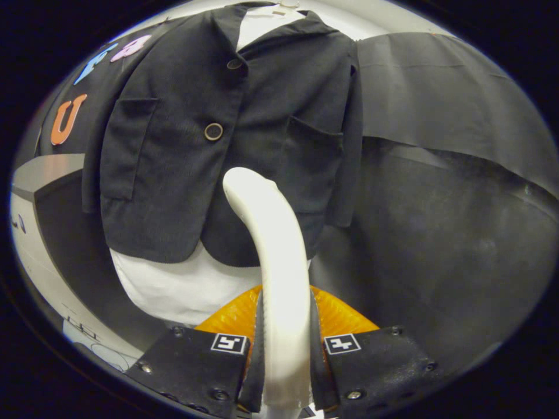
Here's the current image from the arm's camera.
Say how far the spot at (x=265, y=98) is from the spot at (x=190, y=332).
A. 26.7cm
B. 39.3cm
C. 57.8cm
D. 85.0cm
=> A
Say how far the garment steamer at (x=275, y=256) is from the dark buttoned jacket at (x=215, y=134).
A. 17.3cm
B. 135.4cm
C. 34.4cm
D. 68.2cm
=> A
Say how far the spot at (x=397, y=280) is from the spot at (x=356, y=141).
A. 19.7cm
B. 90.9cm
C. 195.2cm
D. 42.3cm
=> D
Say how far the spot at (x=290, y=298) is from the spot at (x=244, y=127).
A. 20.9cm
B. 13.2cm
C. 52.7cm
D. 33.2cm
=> A
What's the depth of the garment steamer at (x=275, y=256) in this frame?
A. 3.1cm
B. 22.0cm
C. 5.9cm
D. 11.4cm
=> D
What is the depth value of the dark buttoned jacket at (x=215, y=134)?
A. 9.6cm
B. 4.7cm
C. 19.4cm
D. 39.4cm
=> C
